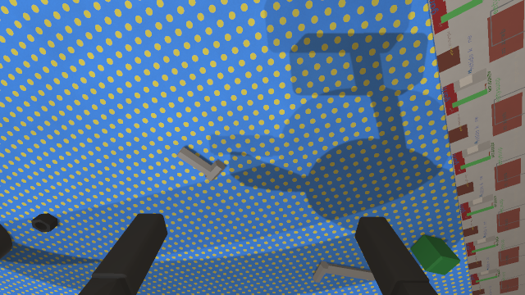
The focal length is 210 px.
gap between jaw tips and the block?
19.9 centimetres
Measure the sideways offset of the hex key near 201,164 from the jaws.
4.8 centimetres left
teleop check: sideways distance from claw to the nut?
20.6 centimetres left
What is the forward (approach-axis) distance from the jaw tips to the nut?
8.0 centimetres
